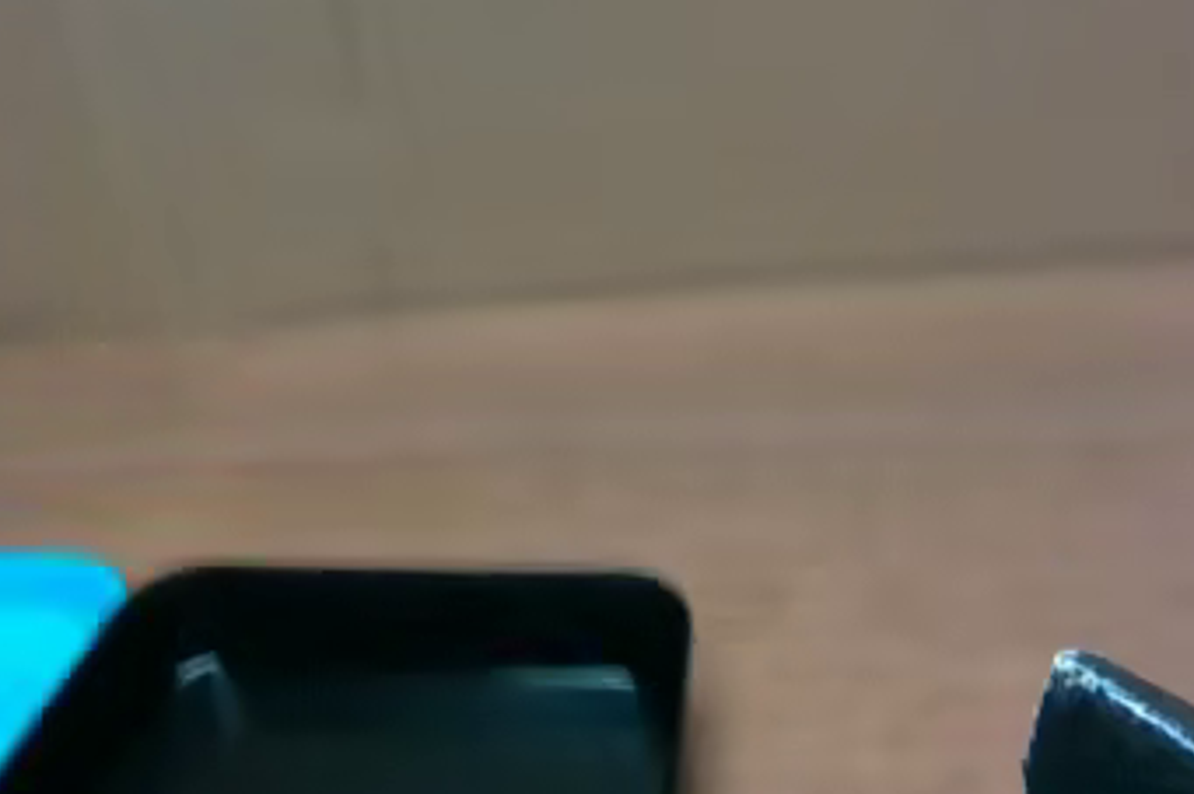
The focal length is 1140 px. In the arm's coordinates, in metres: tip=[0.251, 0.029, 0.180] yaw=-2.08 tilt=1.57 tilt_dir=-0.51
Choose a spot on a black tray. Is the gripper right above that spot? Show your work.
Black tray: pixel (386, 718)
Where the gripper would land: below the image
Error right in the image ≈ -0.060 m
Error up in the image ≈ 0.201 m
Image right, in the arm's axes = (cos(yaw), sin(yaw)) = (cos(-2.08), sin(-2.08)) = (-0.487, -0.873)
Image up, in the arm's axes = (-sin(yaw), cos(yaw)) = (0.873, -0.487)
Move = error right · image right + error up · image up = -0.060 · (-0.487, -0.873) + 0.201 · (0.873, -0.487) = (0.205, -0.046) m
New position = tip + move = (0.251, 0.029) + (0.205, -0.046) = (0.456, -0.017) m
Distance to move = √(0.205² + (-0.046)²) = 0.210 m
Lined up (within 0.02 m)? 0.210 ≥ 0.02, so no
